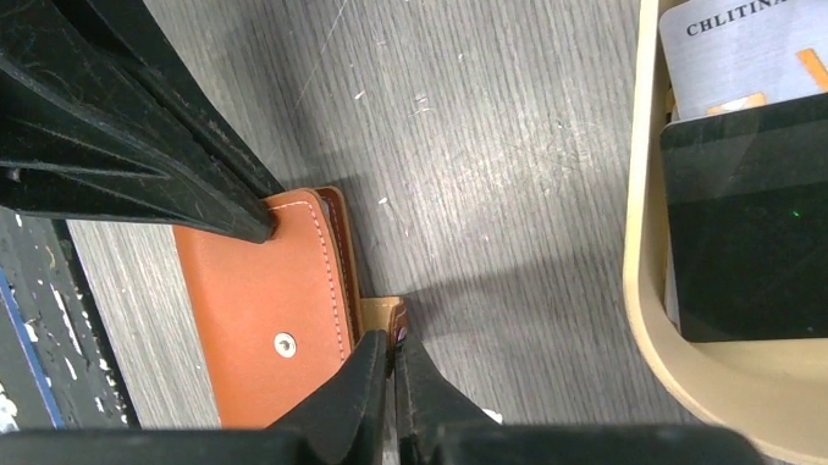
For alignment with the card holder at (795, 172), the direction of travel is right.
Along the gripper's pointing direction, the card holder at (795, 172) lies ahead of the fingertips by 7 millimetres.
